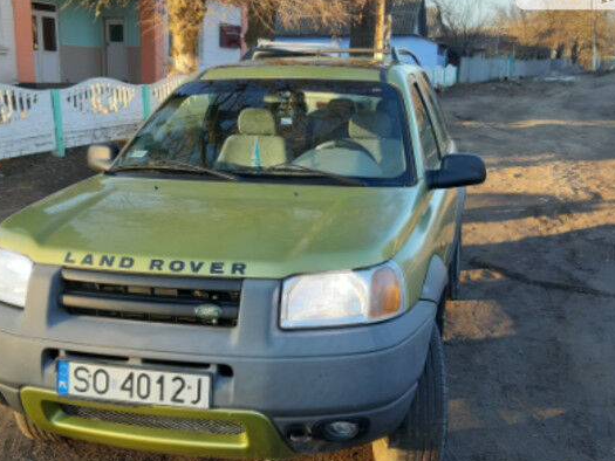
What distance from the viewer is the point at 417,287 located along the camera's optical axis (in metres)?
2.63

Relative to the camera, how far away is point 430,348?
274 cm

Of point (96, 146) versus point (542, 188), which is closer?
point (96, 146)

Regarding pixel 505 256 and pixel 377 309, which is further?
pixel 505 256

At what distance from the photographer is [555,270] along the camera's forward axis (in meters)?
5.97

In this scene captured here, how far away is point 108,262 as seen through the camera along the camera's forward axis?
7.83 feet

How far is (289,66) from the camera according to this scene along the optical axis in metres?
3.99

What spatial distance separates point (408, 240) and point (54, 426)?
1541 millimetres

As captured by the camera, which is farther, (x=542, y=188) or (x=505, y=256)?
(x=542, y=188)

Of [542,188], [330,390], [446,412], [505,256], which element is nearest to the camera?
[330,390]

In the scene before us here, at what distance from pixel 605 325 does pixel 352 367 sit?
3190 millimetres

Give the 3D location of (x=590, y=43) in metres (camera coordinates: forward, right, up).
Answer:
(73.88, 31.35, 20.67)

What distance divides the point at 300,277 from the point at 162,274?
1.61 ft

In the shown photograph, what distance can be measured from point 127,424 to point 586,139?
47.3 ft

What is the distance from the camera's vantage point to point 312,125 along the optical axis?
12.0ft

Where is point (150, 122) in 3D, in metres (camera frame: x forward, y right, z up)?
(3.85, -0.92, 0.64)

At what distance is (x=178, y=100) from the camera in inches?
156

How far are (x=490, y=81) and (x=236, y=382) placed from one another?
4331 cm

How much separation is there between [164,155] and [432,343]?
1759mm

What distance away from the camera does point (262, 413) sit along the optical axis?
2255 mm

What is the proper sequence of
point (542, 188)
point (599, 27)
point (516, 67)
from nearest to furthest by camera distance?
point (542, 188) → point (516, 67) → point (599, 27)

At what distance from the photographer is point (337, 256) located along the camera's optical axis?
2.40 metres

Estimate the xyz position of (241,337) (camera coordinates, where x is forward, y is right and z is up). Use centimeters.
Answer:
(225, -22, -36)
